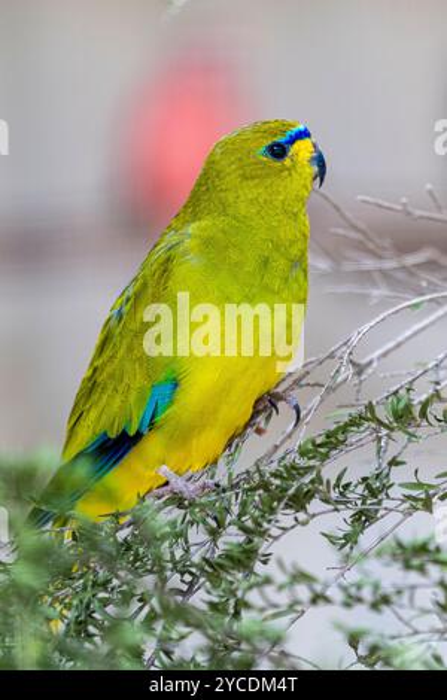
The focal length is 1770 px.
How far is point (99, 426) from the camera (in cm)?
57.4
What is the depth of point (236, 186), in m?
0.586
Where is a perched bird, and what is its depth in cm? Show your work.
Pixel: (178, 380)
Opposite edges: (91, 517), (300, 124)
Size in pixels = sqrt((300 - 91)^2 + (517 - 124)^2) = 445 px
Physical size: about 14.5 cm
Distance = focal length * physical size / size in pixels = 1770 * 14.5 / 445 = 57.7 cm
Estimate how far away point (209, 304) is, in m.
0.564
